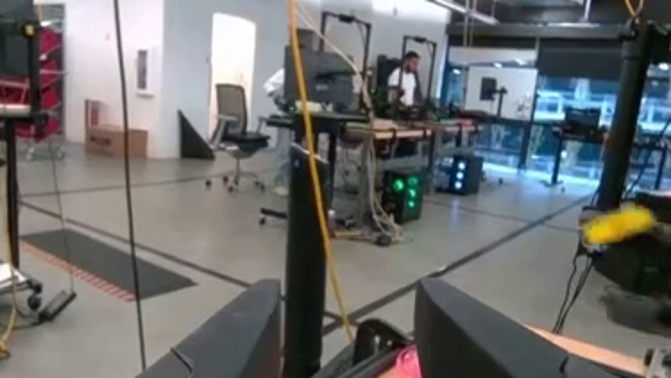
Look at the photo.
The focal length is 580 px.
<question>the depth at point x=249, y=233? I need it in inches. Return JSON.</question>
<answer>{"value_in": 188.5}</answer>
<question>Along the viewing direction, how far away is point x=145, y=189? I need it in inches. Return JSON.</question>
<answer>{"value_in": 233.5}</answer>
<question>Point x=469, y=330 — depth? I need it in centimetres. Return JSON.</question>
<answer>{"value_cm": 8.4}</answer>
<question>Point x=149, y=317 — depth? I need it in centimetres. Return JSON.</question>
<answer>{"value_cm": 307.4}</answer>
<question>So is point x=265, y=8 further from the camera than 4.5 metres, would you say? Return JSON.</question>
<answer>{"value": true}</answer>
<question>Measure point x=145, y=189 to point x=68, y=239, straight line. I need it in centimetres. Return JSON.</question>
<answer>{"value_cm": 188.2}</answer>
